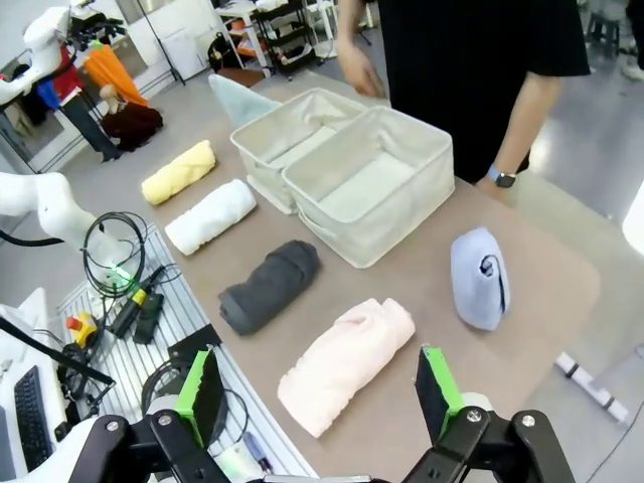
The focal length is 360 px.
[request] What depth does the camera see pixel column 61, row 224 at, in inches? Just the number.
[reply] 30.9
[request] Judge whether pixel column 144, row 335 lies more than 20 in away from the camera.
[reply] yes
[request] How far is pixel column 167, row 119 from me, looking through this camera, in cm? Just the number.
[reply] 331.1
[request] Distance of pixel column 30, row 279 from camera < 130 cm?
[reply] no
